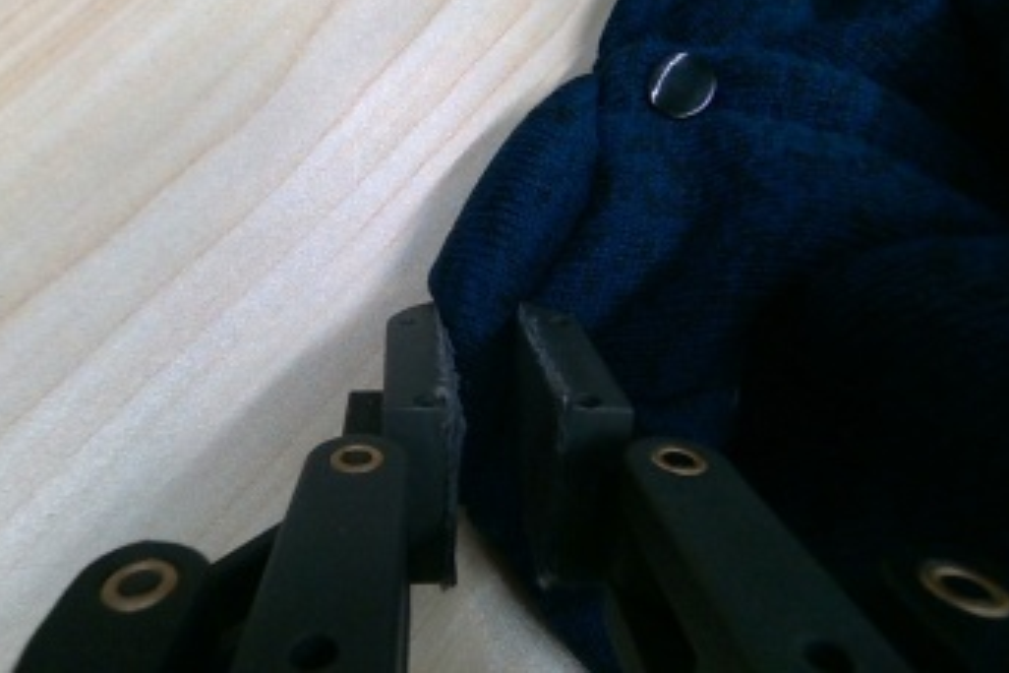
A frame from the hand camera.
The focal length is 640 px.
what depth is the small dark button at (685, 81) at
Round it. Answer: approx. 4 inches
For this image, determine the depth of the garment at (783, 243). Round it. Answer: approx. 4 inches
